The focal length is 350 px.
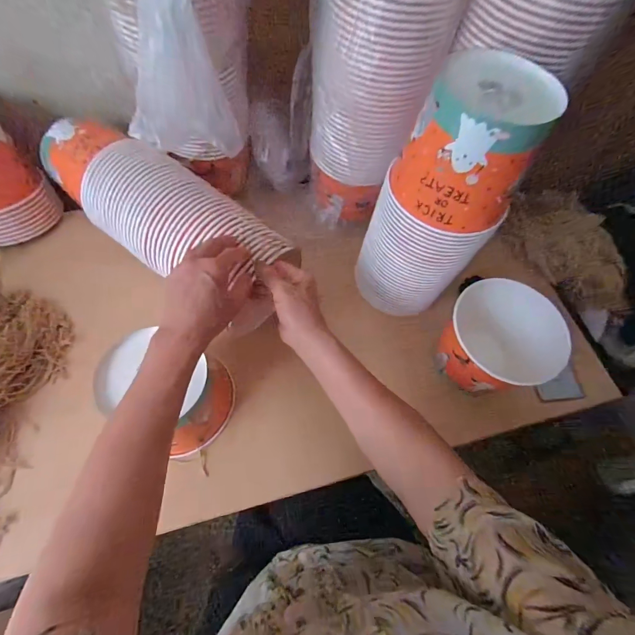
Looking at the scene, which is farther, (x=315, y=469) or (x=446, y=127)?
(x=315, y=469)

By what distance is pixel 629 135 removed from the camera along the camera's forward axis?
0.538m

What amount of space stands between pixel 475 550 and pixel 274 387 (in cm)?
34.7

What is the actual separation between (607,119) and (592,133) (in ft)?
0.077

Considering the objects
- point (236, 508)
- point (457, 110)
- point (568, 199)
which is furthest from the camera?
point (568, 199)

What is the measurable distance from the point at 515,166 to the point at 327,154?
0.292 m

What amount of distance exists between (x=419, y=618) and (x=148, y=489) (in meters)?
0.247

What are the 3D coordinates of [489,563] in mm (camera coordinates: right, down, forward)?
(141, 202, 284)

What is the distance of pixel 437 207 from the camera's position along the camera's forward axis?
40.6 centimetres

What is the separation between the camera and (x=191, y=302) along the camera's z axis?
0.366 meters

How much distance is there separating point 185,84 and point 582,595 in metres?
0.608

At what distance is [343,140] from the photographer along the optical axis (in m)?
0.506

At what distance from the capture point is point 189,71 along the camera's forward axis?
40.3 cm

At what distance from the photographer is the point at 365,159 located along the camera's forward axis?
0.528 meters

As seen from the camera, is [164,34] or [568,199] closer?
[164,34]

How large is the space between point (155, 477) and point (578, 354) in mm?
745

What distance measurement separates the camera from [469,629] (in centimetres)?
24.8

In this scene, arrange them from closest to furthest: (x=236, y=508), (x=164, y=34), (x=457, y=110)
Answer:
(x=457, y=110)
(x=164, y=34)
(x=236, y=508)

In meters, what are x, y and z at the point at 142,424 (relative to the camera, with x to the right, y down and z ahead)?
(-0.160, 0.098, 0.317)

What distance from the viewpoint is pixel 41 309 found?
565 millimetres

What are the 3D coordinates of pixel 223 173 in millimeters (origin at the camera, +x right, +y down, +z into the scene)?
(-174, -264, 636)

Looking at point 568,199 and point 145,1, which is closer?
point 145,1

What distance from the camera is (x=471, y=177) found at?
1.195 feet
